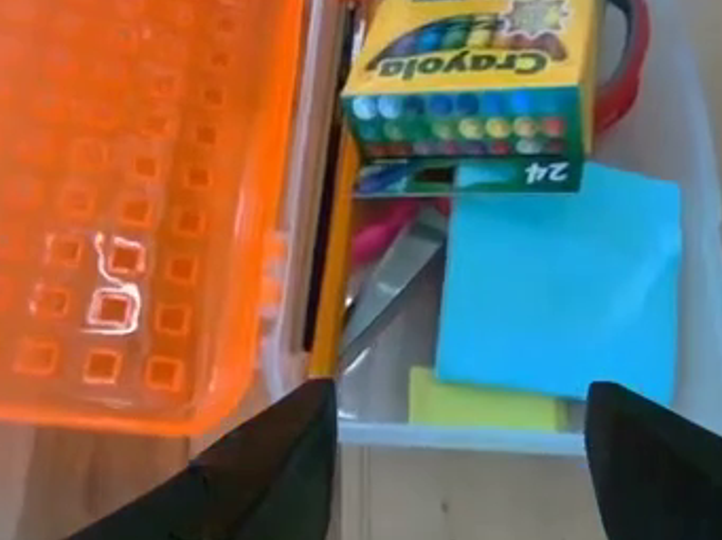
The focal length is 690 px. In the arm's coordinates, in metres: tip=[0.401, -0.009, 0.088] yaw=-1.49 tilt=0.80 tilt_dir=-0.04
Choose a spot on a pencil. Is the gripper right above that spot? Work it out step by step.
Pencil: pixel (337, 185)
Where the gripper would land: (404, 512)
Error right in the picture ≈ -0.024 m
Error up in the picture ≈ 0.100 m
Picture right, in the arm's axes = (cos(yaw), sin(yaw)) = (cos(-1.49), sin(-1.49)) = (0.081, -0.997)
Picture up, in the arm's axes = (-sin(yaw), cos(yaw)) = (0.997, 0.081)
Move = error right × picture right + error up × picture up = -0.024 × (0.081, -0.997) + 0.100 × (0.997, 0.081) = (0.098, 0.032) m
New position = tip + move = (0.401, -0.009) + (0.098, 0.032) = (0.499, 0.023) m
Length of the move = √(0.098² + 0.032²) = 0.103 m
Lined up (within 0.02 m)? 0.103 ≥ 0.02, so no
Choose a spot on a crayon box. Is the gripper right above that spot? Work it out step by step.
Crayon box: pixel (483, 39)
Where the gripper would land: (404, 512)
Error right in the picture ≈ 0.017 m
Error up in the picture ≈ 0.128 m
Picture right, in the arm's axes = (cos(yaw), sin(yaw)) = (cos(-1.49), sin(-1.49)) = (0.081, -0.997)
Picture up, in the arm's axes = (-sin(yaw), cos(yaw)) = (0.997, 0.081)
Move = error right × picture right + error up × picture up = 0.017 × (0.081, -0.997) + 0.128 × (0.997, 0.081) = (0.129, -0.007) m
New position = tip + move = (0.401, -0.009) + (0.129, -0.007) = (0.530, -0.016) m
Length of the move = √(0.129² + (-0.007)²) = 0.129 m
Lined up (within 0.02 m)? 0.129 ≥ 0.02, so no
